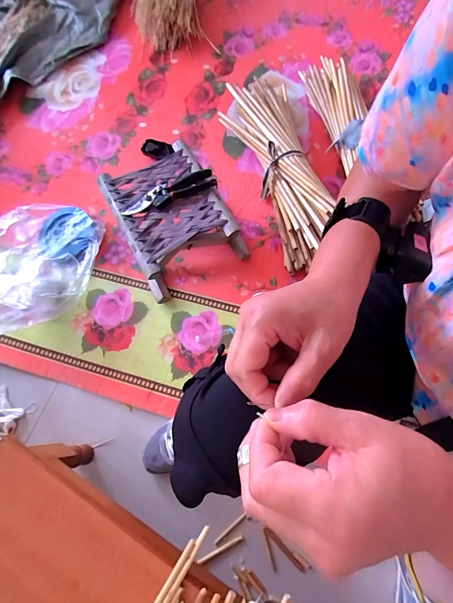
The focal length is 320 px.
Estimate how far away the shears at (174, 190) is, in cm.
70.2
